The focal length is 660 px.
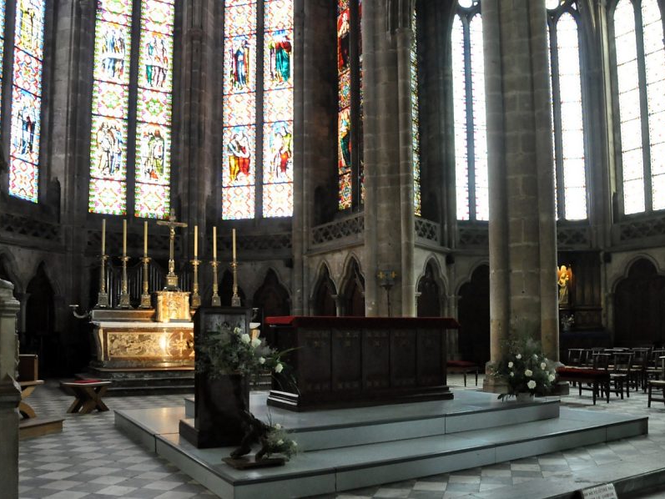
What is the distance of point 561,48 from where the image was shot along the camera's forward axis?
73.4 ft

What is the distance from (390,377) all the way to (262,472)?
3.62 meters

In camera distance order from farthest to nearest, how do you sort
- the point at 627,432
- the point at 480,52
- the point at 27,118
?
the point at 480,52
the point at 27,118
the point at 627,432

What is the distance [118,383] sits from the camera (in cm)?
1377

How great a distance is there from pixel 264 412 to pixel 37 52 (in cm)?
1580

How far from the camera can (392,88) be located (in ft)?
57.5

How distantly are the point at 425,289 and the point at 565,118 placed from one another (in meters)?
7.68

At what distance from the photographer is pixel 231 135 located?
868 inches

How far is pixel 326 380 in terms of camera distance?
8.17 m

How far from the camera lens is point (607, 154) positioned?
69.2 ft

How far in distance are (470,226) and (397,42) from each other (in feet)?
21.5

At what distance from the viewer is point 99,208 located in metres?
20.1

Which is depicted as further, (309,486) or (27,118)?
(27,118)

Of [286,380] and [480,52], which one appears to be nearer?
[286,380]

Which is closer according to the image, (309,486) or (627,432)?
(309,486)

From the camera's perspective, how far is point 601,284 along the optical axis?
20.4 metres

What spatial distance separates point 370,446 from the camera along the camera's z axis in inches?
264

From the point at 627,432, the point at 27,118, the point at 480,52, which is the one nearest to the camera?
the point at 627,432

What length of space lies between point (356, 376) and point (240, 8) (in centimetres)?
1749

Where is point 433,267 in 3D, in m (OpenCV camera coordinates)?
(3.10, 0.55, 20.17)

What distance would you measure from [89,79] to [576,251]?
1593 centimetres

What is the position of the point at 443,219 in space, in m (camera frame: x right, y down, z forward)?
(3.52, -0.97, 20.84)

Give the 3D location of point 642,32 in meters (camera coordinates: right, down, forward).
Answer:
(9.77, -6.84, 20.57)
